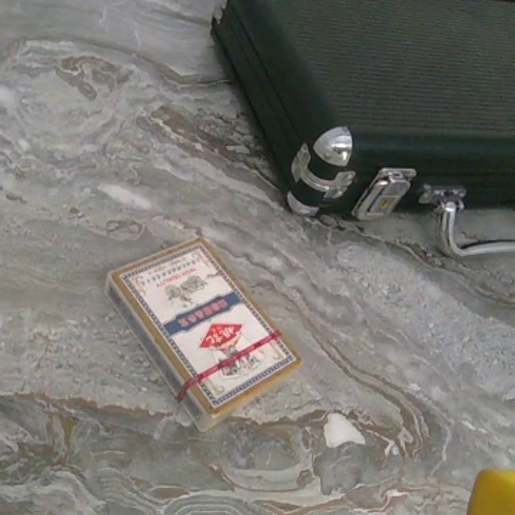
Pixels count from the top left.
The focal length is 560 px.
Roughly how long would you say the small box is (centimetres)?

8.9

